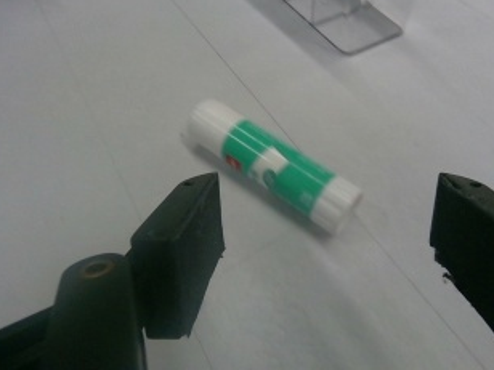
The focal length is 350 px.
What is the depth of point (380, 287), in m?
0.160
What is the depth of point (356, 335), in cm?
14.9
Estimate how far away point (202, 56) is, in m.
0.243
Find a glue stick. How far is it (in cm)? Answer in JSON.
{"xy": [318, 193], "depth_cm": 15.8}
